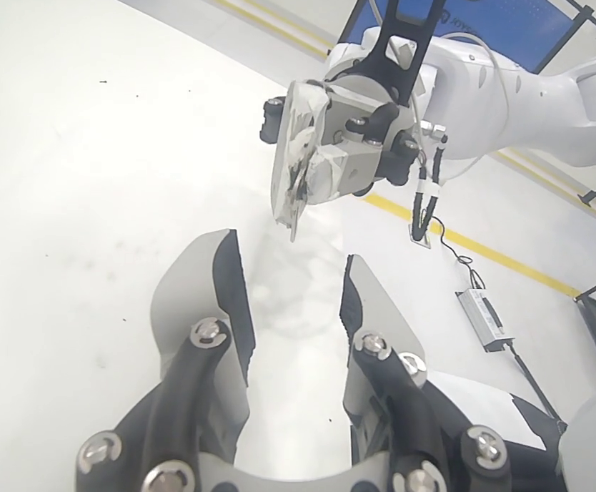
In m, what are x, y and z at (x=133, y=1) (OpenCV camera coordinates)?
(-1.052, -1.562, 2.192)

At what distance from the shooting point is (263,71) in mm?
2363

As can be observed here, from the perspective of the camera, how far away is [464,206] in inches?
86.73

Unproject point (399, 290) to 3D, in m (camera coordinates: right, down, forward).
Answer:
(0.430, 0.189, 1.437)

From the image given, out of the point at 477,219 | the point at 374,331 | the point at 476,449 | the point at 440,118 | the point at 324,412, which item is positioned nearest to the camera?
the point at 476,449

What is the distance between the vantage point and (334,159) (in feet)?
0.463

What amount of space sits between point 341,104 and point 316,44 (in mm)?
3196

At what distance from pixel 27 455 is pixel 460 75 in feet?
1.327

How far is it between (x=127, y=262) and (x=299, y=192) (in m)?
0.188

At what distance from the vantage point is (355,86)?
0.709ft

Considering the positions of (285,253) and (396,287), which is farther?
(396,287)

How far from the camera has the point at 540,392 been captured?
1.366 meters

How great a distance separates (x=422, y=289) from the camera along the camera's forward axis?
149.8cm

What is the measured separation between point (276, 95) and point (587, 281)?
2.730 m

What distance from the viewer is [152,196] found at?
321 mm

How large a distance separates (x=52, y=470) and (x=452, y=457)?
0.689ft

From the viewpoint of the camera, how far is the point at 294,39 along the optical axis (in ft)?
9.458

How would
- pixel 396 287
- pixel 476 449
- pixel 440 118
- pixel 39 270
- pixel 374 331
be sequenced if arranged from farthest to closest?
pixel 396 287, pixel 440 118, pixel 39 270, pixel 374 331, pixel 476 449

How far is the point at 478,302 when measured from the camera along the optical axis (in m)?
1.463

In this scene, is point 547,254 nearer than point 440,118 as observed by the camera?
No

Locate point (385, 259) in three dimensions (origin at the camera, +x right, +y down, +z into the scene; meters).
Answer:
(0.395, 0.059, 1.533)

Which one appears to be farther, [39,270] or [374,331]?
[39,270]

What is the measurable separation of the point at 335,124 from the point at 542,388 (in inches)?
68.38
